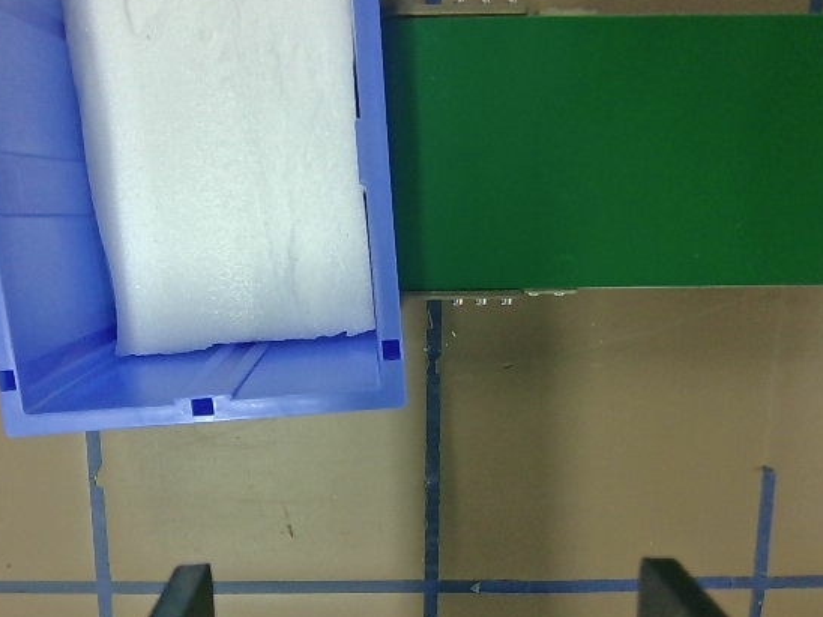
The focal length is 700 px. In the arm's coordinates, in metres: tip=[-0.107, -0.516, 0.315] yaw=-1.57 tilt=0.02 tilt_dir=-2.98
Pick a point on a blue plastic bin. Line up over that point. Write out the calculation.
Blue plastic bin: at (63, 379)
Spot straight below the gripper: (393, 400)
Gap right in the picture: about -0.178 m
Gap up in the picture: about 0.006 m
Picture right, in the arm's axes = (cos(yaw), sin(yaw)) = (cos(-1.57), sin(-1.57)) = (0.001, -1.000)
Picture up, in the arm's axes = (-sin(yaw), cos(yaw)) = (1.000, 0.001)
Move = gap right * picture right + gap up * picture up = -0.178 * (0.001, -1.000) + 0.006 * (1.000, 0.001) = (0.006, 0.178) m
Target = tip + move = (-0.107, -0.516) + (0.006, 0.178) = (-0.101, -0.338) m
Length of the move = sqrt(0.006^2 + 0.178^2) = 0.178 m
Lined up before moving (within 0.02 m)? 0.178 >= 0.02, so no
